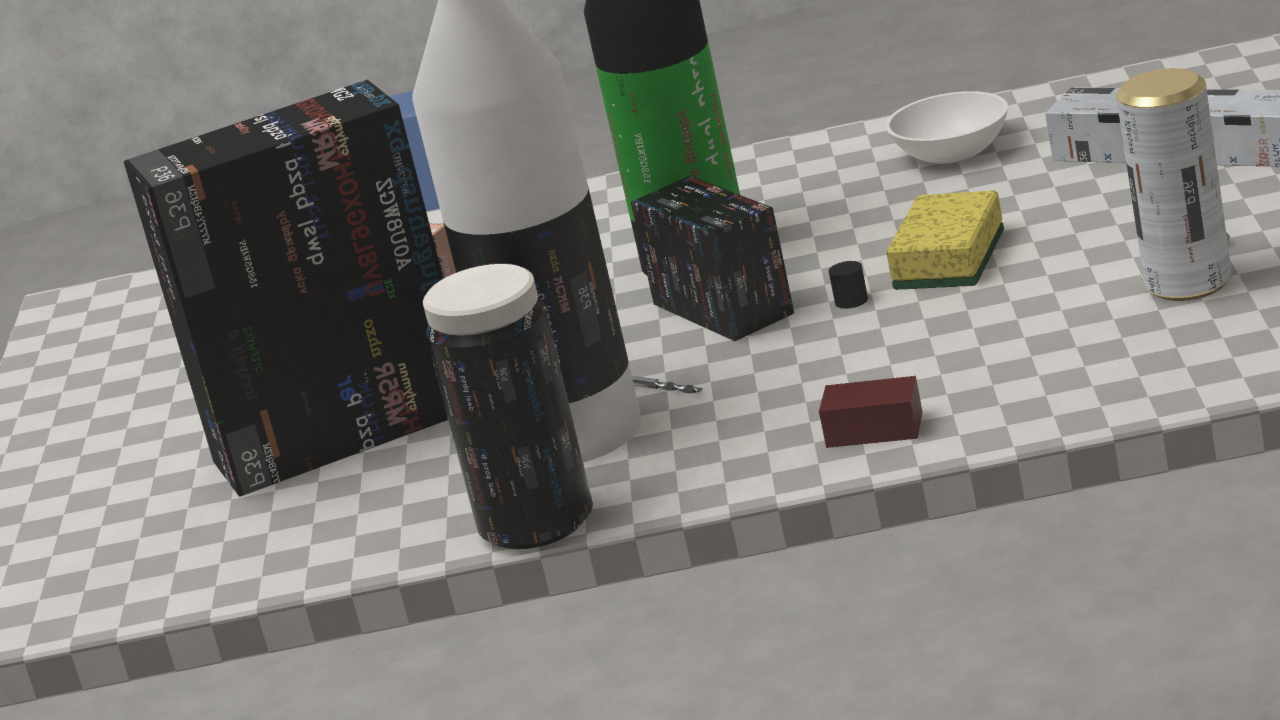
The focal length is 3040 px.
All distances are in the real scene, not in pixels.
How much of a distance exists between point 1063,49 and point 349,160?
8.412 ft

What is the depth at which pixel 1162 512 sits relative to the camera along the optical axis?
9.958 feet

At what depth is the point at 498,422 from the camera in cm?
169.3

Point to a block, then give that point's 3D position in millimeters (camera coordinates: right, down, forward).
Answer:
[871, 411], at (134, 30, 1754)

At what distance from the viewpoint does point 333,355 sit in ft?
6.122

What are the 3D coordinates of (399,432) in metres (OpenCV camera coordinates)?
(-0.150, 0.045, 1.900)

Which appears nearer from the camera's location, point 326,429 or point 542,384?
point 542,384

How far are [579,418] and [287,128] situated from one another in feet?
0.816

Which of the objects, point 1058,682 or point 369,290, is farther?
point 1058,682

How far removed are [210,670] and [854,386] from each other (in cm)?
151.2

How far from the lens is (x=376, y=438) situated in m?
1.896

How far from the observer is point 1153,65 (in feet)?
7.243

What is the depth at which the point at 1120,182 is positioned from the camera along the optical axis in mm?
2029

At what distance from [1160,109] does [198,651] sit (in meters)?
0.644

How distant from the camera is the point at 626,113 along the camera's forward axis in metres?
1.988

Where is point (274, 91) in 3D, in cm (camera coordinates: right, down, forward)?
(-54.2, -39.8, 450.9)

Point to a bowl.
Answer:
(948, 126)

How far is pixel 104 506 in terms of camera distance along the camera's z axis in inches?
74.85

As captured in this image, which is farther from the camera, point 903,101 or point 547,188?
point 903,101
